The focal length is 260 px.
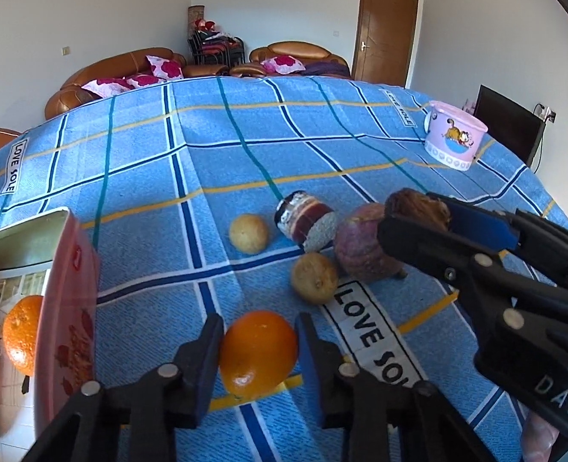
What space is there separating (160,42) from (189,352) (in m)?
3.852

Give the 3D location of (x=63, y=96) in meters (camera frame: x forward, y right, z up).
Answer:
(1.366, -1.759, 1.199)

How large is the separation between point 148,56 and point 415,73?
3.743m

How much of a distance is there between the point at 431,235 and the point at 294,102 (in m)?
0.322

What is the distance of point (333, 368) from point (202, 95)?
1.146ft

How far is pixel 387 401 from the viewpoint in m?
0.064

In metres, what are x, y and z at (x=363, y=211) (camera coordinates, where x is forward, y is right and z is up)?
(0.142, 0.045, 0.012)

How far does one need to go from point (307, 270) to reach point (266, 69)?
11.204 ft

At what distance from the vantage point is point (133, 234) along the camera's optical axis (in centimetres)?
17.0

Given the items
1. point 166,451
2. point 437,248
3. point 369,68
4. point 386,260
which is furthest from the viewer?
point 369,68

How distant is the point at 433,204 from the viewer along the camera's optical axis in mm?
109

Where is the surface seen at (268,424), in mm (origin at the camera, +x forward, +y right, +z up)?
(93, -5, -85)

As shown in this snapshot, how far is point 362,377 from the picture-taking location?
0.071 m

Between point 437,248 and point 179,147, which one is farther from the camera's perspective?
point 179,147

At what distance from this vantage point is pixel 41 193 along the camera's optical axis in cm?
19.8

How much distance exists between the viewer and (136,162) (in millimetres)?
237

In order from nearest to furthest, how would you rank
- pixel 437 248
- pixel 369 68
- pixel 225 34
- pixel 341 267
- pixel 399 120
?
pixel 437 248, pixel 341 267, pixel 399 120, pixel 225 34, pixel 369 68

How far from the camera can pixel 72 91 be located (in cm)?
140.4

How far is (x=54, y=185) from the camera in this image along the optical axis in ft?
0.679

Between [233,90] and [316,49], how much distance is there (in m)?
3.614

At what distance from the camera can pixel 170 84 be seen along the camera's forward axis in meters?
0.306

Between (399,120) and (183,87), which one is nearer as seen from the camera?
(183,87)

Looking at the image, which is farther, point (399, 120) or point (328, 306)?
point (399, 120)
